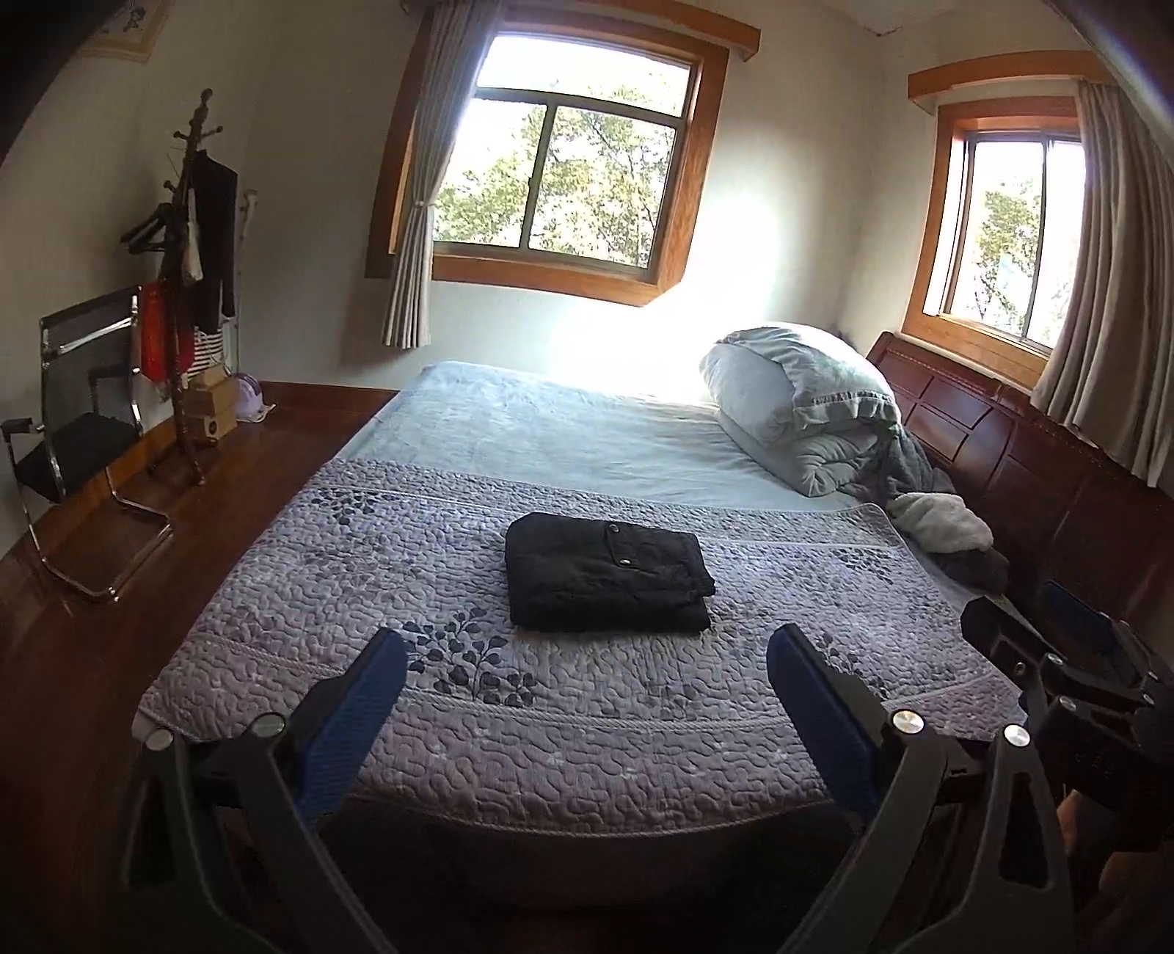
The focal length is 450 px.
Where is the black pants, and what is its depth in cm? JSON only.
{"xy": [607, 573], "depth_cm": 69.2}
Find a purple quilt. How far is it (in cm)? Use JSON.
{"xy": [588, 734], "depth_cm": 49.7}
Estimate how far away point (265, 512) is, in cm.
143.1
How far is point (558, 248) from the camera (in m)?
2.144
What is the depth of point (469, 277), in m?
2.072
